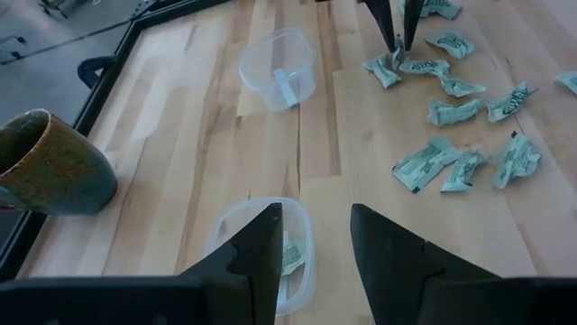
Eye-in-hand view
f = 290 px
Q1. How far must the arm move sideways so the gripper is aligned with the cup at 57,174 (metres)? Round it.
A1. 0.25 m left

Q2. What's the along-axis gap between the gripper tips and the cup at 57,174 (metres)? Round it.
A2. 0.18 m

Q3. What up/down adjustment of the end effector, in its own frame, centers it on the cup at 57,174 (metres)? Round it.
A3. 0.05 m down

